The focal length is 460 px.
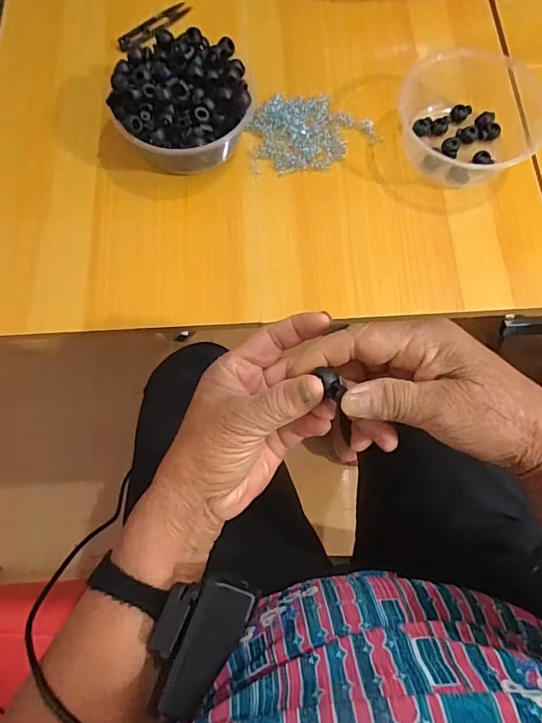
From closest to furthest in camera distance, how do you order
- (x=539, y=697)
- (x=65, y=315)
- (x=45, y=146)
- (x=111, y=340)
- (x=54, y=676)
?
1. (x=539, y=697)
2. (x=54, y=676)
3. (x=65, y=315)
4. (x=45, y=146)
5. (x=111, y=340)

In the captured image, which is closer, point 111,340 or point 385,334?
point 385,334

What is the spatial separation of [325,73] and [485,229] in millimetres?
261

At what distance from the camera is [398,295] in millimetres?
448

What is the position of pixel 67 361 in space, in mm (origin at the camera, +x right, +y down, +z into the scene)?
(-416, -1, 945)

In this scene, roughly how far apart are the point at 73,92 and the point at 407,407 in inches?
20.88

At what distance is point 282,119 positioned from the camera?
0.500 metres

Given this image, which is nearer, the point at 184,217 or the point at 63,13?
the point at 184,217

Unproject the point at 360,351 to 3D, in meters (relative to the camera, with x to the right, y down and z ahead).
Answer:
(0.050, -0.006, 0.262)

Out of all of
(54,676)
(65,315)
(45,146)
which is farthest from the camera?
(45,146)

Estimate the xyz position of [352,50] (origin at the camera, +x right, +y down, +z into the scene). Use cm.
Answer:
(9.7, -36.7, 54.7)

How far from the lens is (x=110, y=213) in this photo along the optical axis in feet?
1.594

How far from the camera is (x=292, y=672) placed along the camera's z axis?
0.262 metres

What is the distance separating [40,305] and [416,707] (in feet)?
1.429

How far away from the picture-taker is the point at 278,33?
555 mm

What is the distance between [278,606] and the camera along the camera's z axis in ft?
1.093

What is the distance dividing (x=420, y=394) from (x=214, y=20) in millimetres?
555

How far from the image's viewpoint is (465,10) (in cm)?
55.5

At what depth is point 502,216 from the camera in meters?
0.473

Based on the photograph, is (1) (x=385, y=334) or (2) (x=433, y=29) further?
(2) (x=433, y=29)

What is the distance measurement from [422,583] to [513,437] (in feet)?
0.524

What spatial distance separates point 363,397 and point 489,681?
6.20 inches

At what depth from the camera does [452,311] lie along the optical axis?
0.443m
